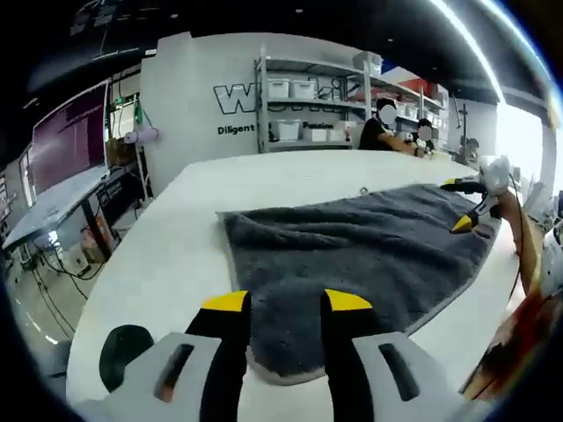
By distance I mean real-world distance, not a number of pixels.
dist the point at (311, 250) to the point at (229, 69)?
About 9.4 feet

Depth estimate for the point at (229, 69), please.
About 6.6 feet

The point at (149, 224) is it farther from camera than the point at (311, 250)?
Yes

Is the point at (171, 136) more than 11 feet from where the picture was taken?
No

